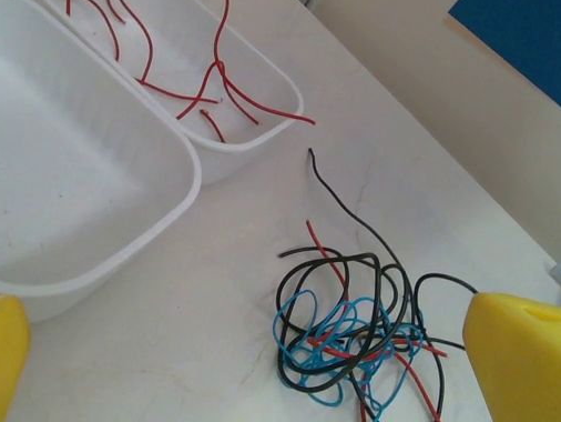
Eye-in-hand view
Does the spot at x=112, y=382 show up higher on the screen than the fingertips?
no
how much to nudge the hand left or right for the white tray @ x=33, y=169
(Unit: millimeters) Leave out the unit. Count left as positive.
+148
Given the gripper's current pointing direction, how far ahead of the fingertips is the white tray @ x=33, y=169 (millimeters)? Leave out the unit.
203
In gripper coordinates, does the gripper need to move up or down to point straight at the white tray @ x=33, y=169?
down
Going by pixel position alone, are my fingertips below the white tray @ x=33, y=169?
yes
